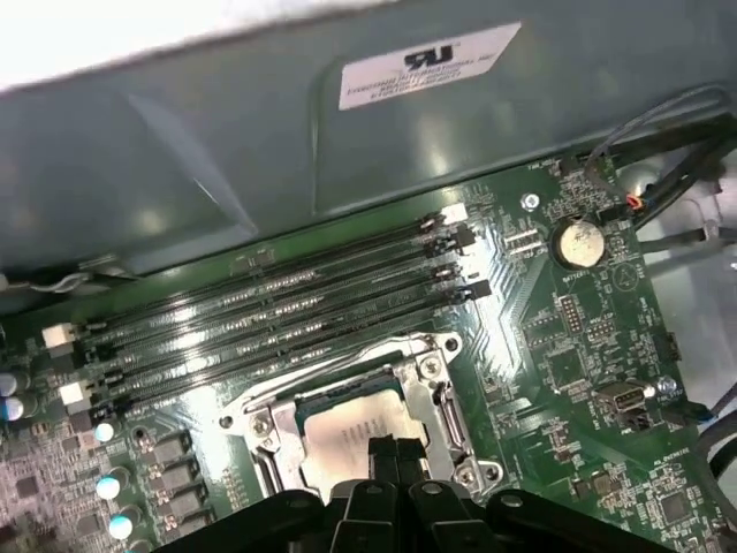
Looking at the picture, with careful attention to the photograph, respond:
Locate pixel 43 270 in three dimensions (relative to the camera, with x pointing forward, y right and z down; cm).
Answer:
(14.1, -10.2, -0.4)

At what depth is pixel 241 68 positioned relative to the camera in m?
0.061

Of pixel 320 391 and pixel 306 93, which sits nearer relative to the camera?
pixel 306 93

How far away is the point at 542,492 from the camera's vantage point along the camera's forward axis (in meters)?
0.192

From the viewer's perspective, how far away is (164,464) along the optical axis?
0.566 feet

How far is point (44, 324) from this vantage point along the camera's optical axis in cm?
17.2

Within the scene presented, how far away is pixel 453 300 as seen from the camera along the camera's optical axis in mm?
183

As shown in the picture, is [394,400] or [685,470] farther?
[685,470]

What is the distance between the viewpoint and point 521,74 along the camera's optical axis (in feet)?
0.312

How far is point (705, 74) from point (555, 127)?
1.89 inches

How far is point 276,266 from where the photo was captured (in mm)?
182

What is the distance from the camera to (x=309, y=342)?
0.182 metres

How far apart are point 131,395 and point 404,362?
0.105 meters

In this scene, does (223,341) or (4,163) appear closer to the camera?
(4,163)

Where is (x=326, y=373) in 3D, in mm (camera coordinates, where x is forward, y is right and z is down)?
(181, -17, 36)

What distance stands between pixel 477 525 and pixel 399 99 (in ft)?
0.287

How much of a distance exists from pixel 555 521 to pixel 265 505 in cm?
6.5
